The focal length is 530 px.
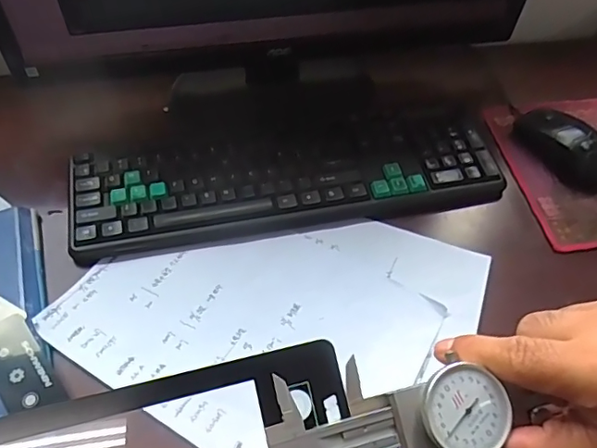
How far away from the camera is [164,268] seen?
484 millimetres

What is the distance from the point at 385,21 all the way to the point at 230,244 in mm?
322

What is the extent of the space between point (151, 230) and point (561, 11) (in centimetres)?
79.1

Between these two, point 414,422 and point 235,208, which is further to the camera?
point 235,208

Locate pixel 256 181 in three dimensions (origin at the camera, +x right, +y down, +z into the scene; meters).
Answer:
(-0.042, -0.042, 0.524)

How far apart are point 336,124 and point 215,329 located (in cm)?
26.0

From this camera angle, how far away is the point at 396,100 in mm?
608

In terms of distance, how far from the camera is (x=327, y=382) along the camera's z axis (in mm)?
252

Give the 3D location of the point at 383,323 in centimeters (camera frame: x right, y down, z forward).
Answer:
(7.4, 8.7, 46.3)

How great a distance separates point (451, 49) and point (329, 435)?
57.9 centimetres

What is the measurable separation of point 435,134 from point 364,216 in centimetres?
12.8

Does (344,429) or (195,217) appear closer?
(344,429)

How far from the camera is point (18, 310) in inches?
16.93

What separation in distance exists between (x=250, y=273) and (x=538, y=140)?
13.64 inches

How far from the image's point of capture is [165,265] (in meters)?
0.487

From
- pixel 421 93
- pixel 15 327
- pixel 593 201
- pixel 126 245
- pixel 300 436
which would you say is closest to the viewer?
pixel 300 436

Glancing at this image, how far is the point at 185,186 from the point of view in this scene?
517 mm

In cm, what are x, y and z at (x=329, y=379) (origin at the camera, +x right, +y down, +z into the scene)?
(1.5, 7.5, 25.3)

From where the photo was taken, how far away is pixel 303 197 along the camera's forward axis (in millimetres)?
518

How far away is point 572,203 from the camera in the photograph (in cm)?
54.6

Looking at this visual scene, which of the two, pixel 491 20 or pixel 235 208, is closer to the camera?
pixel 235 208

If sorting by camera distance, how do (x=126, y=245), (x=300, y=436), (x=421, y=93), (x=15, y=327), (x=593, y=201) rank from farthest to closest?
(x=421, y=93), (x=593, y=201), (x=126, y=245), (x=15, y=327), (x=300, y=436)

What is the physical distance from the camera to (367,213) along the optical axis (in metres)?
0.527
